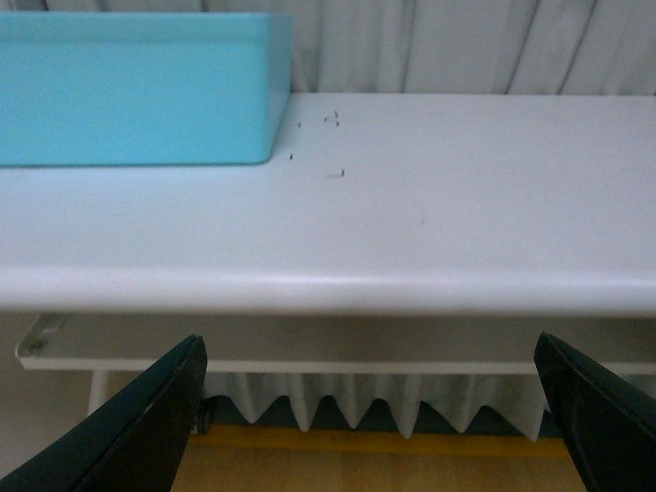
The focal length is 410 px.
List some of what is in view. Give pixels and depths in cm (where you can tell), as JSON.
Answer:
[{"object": "white table", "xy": [461, 226], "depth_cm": 29.7}, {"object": "turquoise box", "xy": [133, 87]}]

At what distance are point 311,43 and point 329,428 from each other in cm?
77.5

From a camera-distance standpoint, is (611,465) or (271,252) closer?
(611,465)

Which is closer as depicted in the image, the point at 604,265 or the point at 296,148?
the point at 604,265

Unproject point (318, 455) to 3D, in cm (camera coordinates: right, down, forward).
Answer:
(-2.0, 43.9, 87.7)

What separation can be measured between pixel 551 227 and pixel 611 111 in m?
0.376

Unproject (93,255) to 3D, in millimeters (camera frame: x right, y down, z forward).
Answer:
(-149, 2, 259)

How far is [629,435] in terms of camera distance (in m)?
0.072

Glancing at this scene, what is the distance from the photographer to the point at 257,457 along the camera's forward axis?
871 millimetres

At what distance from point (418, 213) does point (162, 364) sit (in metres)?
0.251

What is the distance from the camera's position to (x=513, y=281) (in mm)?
248

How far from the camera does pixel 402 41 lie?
53.3 cm

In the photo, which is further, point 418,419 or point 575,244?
point 418,419

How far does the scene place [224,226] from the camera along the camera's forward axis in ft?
0.957

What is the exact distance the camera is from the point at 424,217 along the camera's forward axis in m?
0.302

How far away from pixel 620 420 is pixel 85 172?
0.400m

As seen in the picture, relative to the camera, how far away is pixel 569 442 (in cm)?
8.7

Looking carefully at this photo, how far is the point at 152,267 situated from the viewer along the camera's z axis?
252 millimetres
